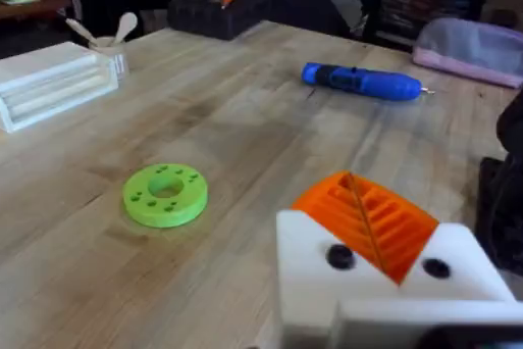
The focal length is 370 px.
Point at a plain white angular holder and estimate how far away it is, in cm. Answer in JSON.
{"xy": [22, 88], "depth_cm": 51.7}
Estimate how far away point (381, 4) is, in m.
1.706
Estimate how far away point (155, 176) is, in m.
0.420
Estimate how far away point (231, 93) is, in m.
0.642
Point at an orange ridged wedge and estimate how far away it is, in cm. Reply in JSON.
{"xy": [376, 221], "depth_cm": 13.7}
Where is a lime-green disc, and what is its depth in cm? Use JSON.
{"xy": [165, 190], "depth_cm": 42.4}
